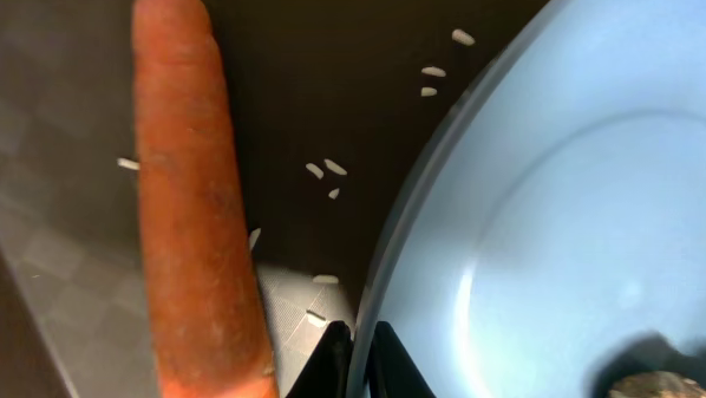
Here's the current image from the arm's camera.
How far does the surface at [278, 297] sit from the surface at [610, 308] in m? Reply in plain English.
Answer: The vector from the surface at [610, 308] to the surface at [278, 297] has a length of 0.112 meters.
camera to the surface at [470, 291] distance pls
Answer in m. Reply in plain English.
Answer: The camera is separated from the surface at [470, 291] by 0.119 meters.
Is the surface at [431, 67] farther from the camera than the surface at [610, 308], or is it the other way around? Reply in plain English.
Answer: Looking at the surface at [431, 67] and the surface at [610, 308], the one further back is the surface at [610, 308].
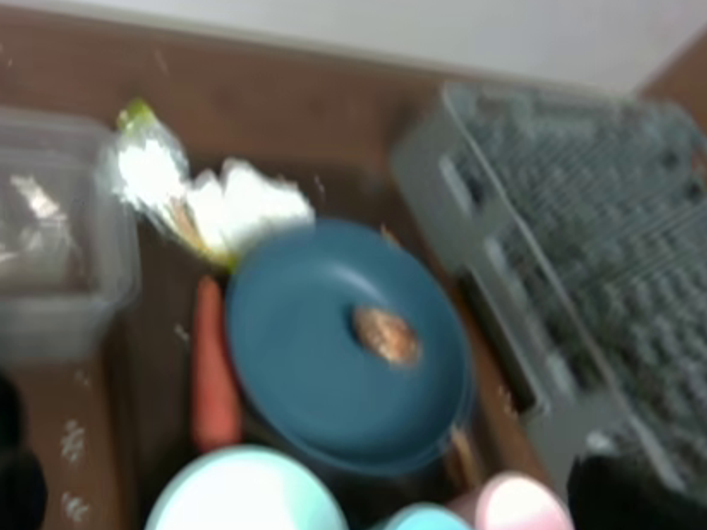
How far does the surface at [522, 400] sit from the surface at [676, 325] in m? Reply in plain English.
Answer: The vector from the surface at [676, 325] to the surface at [522, 400] has a length of 0.287 meters.
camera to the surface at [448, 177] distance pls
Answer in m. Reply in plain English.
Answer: The camera is separated from the surface at [448, 177] by 0.557 meters.
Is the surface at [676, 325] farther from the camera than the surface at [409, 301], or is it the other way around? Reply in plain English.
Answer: Looking at the surface at [676, 325] and the surface at [409, 301], the one further back is the surface at [676, 325].
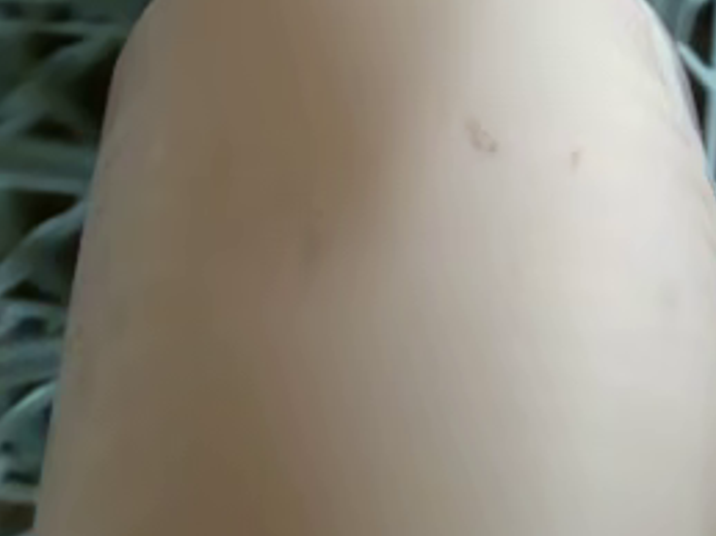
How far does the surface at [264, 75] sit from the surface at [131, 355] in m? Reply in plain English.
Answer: The vector from the surface at [131, 355] to the surface at [264, 75] has a length of 0.027 meters.
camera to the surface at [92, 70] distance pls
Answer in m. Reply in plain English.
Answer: The camera is separated from the surface at [92, 70] by 0.271 meters.
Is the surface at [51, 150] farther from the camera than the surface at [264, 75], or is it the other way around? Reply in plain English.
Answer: Looking at the surface at [51, 150] and the surface at [264, 75], the one further back is the surface at [51, 150].
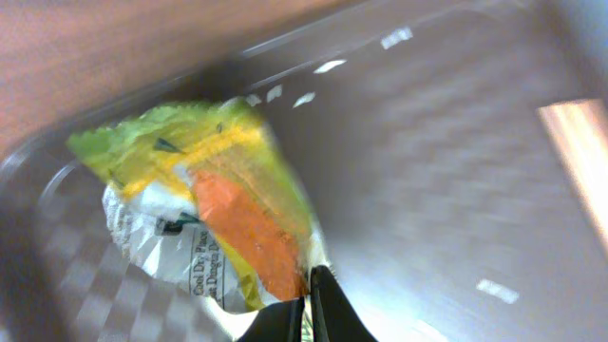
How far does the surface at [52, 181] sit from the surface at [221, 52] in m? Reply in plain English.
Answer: The vector from the surface at [221, 52] to the surface at [52, 181] has a length of 0.101 meters.
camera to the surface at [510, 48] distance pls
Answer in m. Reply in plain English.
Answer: The camera is separated from the surface at [510, 48] by 0.164 meters.
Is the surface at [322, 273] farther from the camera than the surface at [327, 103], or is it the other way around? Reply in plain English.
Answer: Looking at the surface at [322, 273] and the surface at [327, 103], the one further back is the surface at [327, 103].
